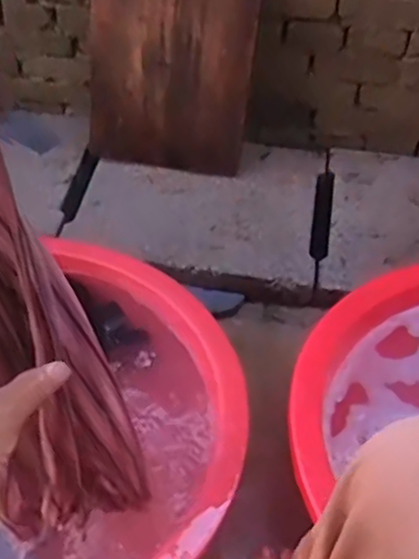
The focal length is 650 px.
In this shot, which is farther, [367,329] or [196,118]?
[196,118]

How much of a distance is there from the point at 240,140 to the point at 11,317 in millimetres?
1080

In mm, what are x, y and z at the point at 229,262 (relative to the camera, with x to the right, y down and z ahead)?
(38, -31, 1251)

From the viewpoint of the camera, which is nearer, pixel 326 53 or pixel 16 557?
pixel 16 557

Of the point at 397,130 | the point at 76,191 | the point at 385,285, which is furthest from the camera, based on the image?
the point at 397,130

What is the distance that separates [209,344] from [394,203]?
63.4 cm

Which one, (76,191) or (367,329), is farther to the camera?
(76,191)

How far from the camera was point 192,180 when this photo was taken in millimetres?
1403

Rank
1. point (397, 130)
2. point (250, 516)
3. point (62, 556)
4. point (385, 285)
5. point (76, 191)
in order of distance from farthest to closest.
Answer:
point (397, 130)
point (76, 191)
point (385, 285)
point (250, 516)
point (62, 556)

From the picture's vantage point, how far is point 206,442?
0.858 m

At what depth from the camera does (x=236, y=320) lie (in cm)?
119.2

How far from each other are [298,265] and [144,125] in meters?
0.466

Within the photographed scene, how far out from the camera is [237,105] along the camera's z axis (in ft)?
4.630

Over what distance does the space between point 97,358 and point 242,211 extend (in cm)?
85.3

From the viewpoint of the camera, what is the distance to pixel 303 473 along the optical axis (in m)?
0.761

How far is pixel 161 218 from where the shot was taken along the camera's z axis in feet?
4.340

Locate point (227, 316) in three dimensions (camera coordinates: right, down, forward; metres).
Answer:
(0.033, 0.071, 1.246)

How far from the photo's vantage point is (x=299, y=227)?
1333mm

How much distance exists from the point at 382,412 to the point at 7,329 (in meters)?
0.645

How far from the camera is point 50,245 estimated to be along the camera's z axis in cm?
111.7

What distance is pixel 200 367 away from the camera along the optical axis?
93.7cm

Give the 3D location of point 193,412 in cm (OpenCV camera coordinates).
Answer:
(-2.2, 18.4, 88.7)

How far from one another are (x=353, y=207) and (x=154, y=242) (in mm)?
426
